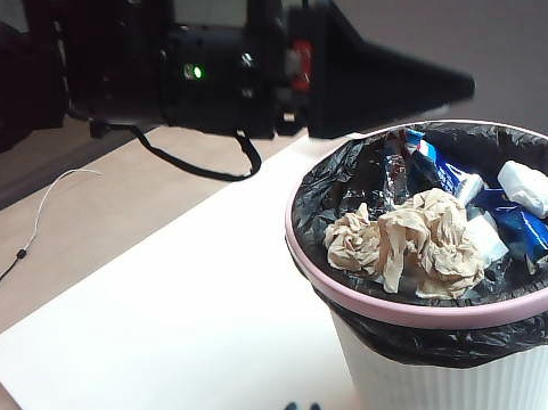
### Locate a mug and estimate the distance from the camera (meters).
Not in frame

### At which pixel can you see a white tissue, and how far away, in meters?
(541, 183), 0.398 m

